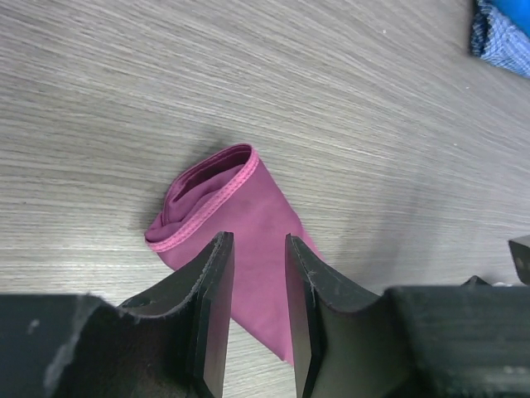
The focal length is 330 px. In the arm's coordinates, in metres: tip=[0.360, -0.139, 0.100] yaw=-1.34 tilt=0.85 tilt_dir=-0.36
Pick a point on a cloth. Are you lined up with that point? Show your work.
Cloth: pixel (499, 43)
Spot straight below the gripper: (210, 215)
Gap right in the picture ≈ 0.332 m
Gap up in the picture ≈ 0.143 m
Picture right, in the arm's axes = (cos(yaw), sin(yaw)) = (cos(-1.34), sin(-1.34)) = (0.229, -0.973)
Picture up, in the arm's axes = (-sin(yaw), cos(yaw)) = (0.973, 0.229)
Move = gap right · picture right + gap up · picture up = 0.332 · (0.229, -0.973) + 0.143 · (0.973, 0.229) = (0.215, -0.290) m
Target = tip + move = (0.360, -0.139) + (0.215, -0.290) = (0.575, -0.429) m
Distance to move = √(0.215² + (-0.290)²) = 0.361 m
Lined up (within 0.02 m)? 0.361 ≥ 0.02, so no
